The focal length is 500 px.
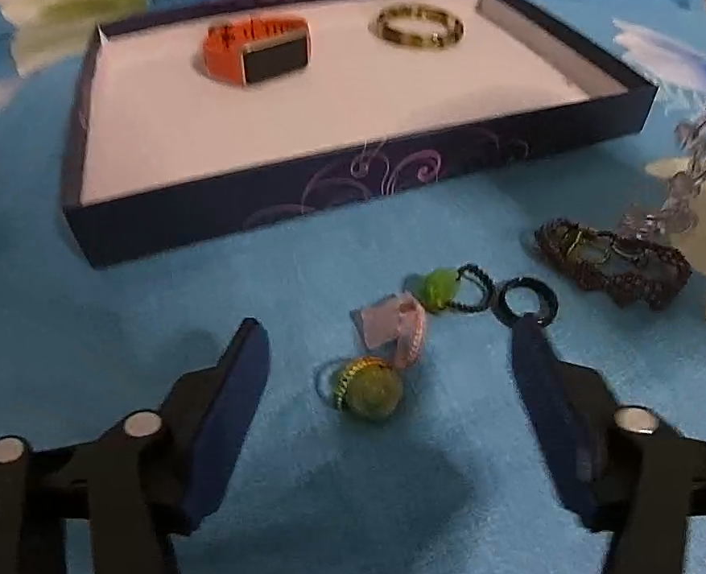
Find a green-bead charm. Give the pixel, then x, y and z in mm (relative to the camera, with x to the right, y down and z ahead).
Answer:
[372,386], at (5, 29, 142)

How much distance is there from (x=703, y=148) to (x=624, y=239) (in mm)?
69

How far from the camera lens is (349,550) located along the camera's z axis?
0.121 meters

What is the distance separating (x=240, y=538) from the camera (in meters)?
0.121

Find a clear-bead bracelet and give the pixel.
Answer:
(684, 178)

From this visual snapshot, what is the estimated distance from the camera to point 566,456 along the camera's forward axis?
0.080m

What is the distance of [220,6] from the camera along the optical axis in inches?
10.87

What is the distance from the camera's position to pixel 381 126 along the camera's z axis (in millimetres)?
236

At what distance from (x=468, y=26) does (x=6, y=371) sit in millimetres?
352

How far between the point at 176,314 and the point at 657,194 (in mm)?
224

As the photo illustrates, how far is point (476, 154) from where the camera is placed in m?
0.205

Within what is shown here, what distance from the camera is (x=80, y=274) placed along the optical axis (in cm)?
17.3

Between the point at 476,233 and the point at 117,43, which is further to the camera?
the point at 117,43

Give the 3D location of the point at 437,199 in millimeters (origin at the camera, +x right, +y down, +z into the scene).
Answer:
(36, -37, 205)

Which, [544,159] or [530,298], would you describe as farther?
[544,159]

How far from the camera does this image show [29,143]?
8.67 inches

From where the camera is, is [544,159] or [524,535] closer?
[524,535]

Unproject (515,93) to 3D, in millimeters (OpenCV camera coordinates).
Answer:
(95, -111, 262)

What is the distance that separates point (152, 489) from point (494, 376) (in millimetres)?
114
